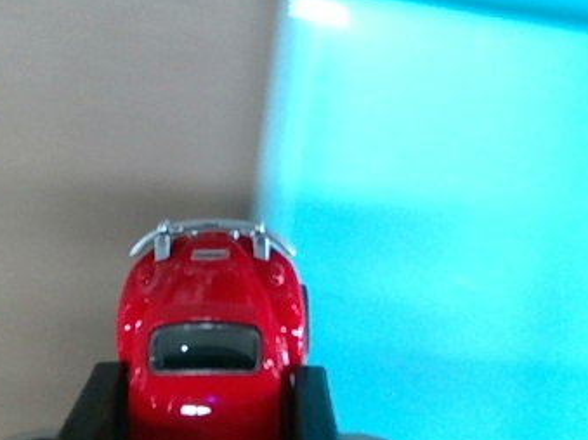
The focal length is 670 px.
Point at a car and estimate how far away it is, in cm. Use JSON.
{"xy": [212, 307], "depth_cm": 14.8}
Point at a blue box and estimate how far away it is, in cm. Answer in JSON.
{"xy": [536, 146], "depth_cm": 35.7}
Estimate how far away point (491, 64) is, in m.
0.351
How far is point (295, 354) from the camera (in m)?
0.157
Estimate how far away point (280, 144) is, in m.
0.348
